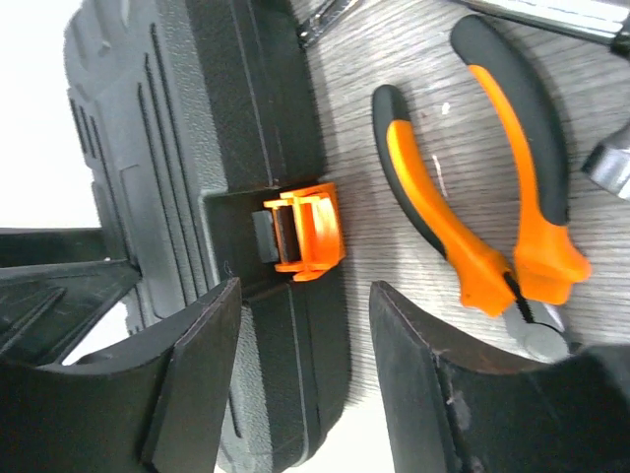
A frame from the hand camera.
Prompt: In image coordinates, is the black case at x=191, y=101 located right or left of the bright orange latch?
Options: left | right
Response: left

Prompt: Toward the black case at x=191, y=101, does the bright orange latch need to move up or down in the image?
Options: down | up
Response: up

